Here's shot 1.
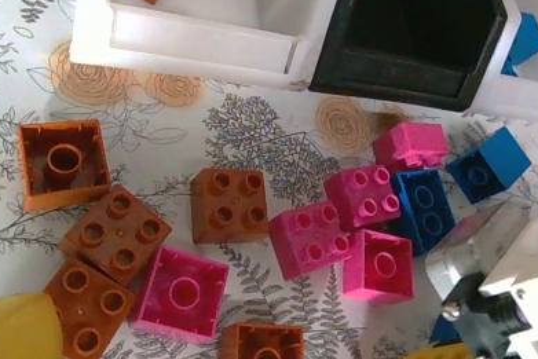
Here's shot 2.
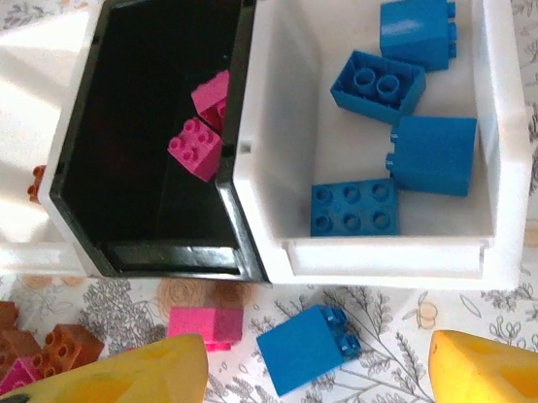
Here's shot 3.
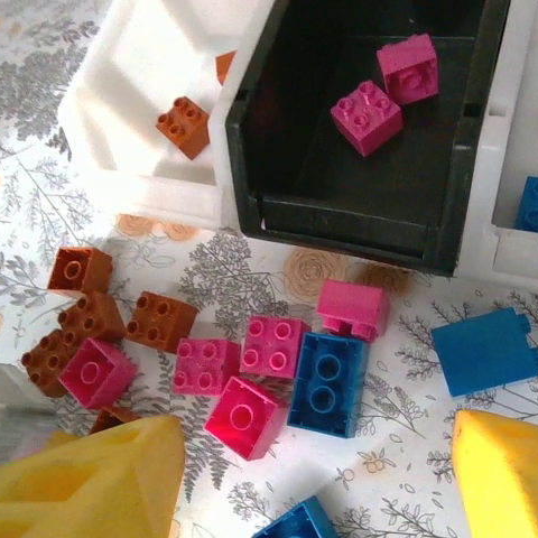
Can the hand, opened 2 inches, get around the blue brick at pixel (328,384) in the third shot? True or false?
True
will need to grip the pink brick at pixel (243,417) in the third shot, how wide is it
Somewhere near 1.4 inches.
